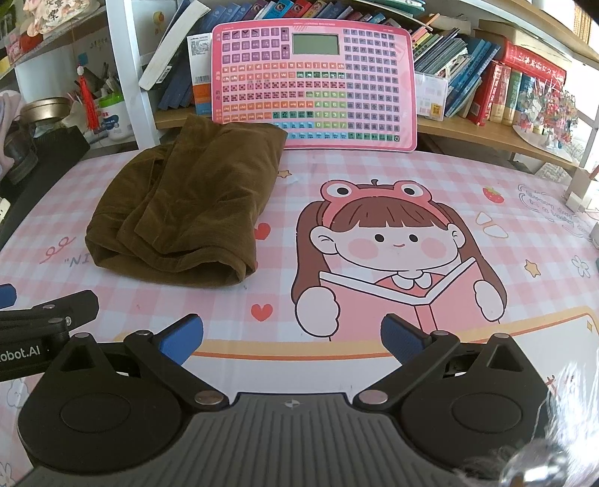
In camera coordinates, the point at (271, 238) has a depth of 0.267 meters.
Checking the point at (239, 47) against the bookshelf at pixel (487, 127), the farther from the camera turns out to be the bookshelf at pixel (487, 127).
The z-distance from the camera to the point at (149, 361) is 0.068 meters.
